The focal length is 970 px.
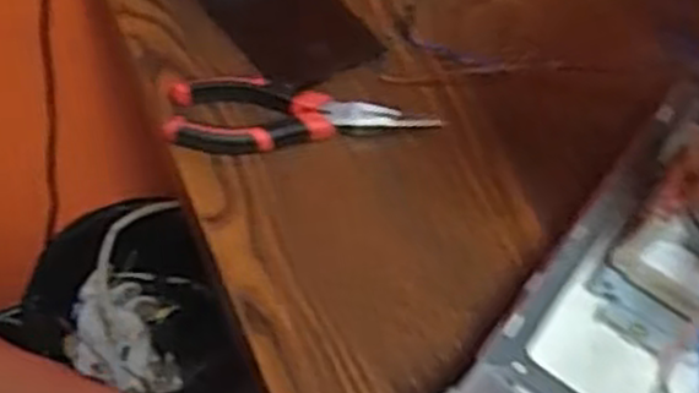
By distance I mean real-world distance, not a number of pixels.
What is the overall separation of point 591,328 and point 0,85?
724 millimetres

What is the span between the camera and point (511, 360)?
423 mm

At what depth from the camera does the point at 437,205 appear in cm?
54.7

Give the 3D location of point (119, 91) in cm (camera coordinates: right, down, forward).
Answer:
(-25.1, -11.5, 103.4)

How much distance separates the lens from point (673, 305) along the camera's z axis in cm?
47.0

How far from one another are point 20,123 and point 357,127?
0.584 metres

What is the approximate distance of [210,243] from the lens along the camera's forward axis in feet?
1.711

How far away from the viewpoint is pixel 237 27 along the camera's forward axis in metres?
0.620

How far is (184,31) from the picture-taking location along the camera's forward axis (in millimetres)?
622

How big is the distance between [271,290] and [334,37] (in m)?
0.176

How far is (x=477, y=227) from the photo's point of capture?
546mm

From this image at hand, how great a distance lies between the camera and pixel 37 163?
1.055m

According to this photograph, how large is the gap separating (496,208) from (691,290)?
0.409 feet

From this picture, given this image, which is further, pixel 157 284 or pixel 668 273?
pixel 157 284

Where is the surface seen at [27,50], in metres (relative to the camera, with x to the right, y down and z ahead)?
(-0.335, -0.151, 0.974)

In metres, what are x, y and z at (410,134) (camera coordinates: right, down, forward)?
(0.035, -0.037, 0.575)

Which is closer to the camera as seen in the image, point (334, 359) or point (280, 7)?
point (334, 359)

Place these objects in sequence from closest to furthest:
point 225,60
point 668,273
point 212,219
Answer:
point 668,273 → point 212,219 → point 225,60

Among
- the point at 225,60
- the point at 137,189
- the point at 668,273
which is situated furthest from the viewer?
the point at 137,189

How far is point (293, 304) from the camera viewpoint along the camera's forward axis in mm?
508

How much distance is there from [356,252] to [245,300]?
6.5 centimetres

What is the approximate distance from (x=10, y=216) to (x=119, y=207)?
12.3cm

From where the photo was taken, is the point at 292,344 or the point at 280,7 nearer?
the point at 292,344
